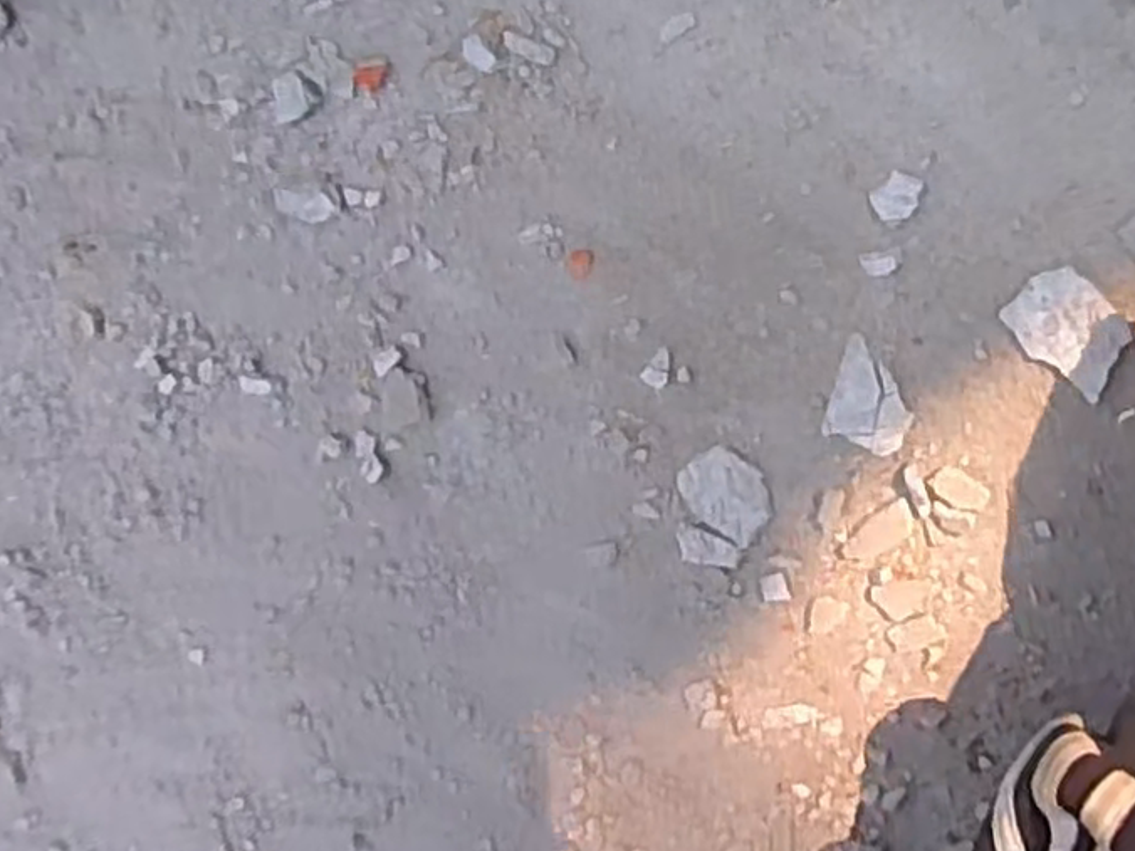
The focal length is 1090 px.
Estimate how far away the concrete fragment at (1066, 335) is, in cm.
41.4
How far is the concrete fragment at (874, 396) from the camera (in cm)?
43.0
